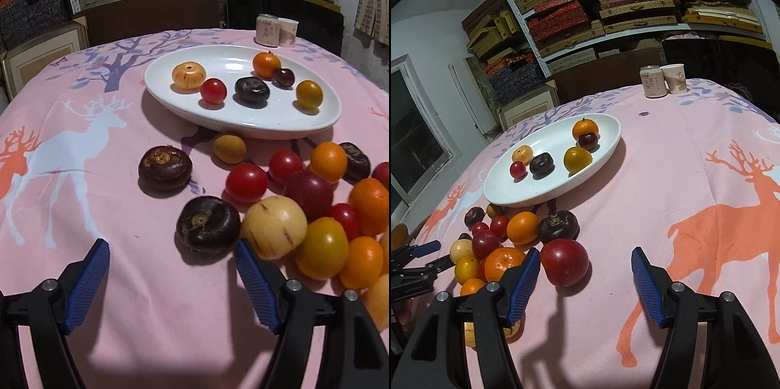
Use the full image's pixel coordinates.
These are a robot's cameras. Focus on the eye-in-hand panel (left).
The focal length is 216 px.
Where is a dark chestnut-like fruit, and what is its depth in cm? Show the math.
Position in the image: (207, 224)
Opposite edges: (179, 215), (239, 235)
Size in the image = sqrt((239 - 179)**2 + (235 - 215)**2) = 63 px
Actual size ~ 3.9 cm
Distance from the camera = focal length * actual size / size in the image = 216 * 3.9 / 63 = 13.4 cm
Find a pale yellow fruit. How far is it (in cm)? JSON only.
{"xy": [276, 228], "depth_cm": 10.1}
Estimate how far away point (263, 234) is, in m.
0.104
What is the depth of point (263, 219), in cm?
10.7
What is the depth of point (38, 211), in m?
0.163
